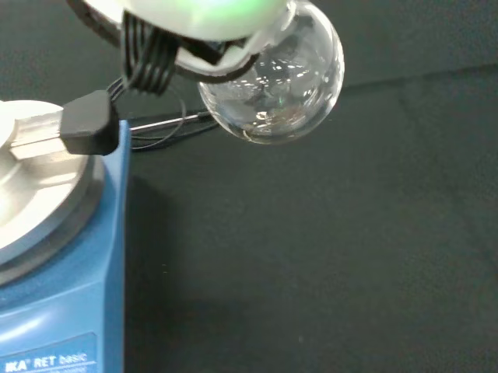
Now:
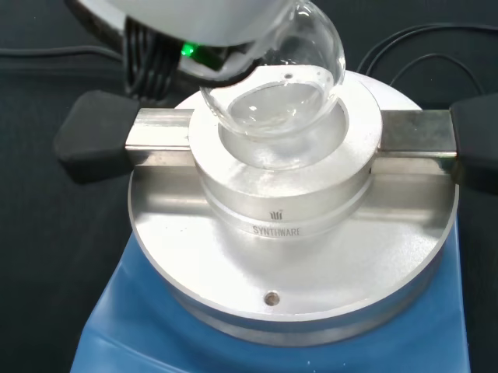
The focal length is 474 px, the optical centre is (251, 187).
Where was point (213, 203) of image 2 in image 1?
out of view
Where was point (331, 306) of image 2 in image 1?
out of view
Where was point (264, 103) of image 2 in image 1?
out of view
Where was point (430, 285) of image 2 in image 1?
[92, 228]
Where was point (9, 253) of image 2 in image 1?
out of view
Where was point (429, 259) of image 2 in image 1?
[60, 204]
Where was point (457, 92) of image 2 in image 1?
[171, 103]
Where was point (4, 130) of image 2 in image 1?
out of view
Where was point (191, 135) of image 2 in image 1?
out of view
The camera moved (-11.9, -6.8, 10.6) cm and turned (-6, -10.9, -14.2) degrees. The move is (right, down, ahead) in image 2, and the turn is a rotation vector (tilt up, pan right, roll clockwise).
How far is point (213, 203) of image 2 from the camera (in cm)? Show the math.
In image 1: out of view, so can't triangulate
Estimated depth ≈ 19.8 cm
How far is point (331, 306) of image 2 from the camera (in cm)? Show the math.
In image 1: out of view, so can't triangulate
Estimated depth ≈ 17.3 cm
